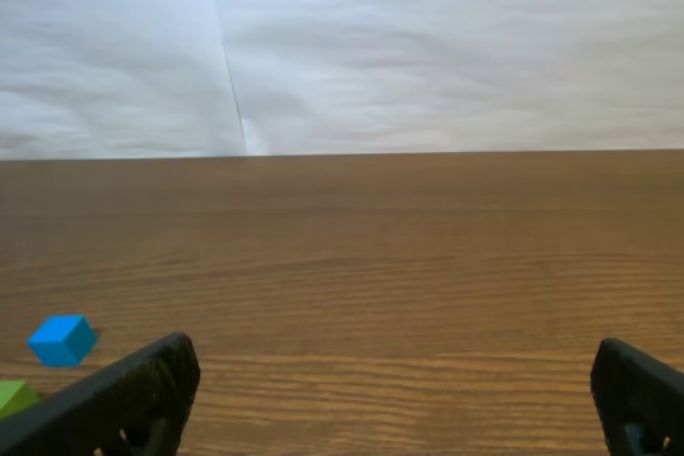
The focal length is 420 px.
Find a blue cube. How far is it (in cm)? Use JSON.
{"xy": [61, 341], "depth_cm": 29.9}
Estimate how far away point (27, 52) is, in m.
0.559
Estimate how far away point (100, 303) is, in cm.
36.9
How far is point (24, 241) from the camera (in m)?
0.455
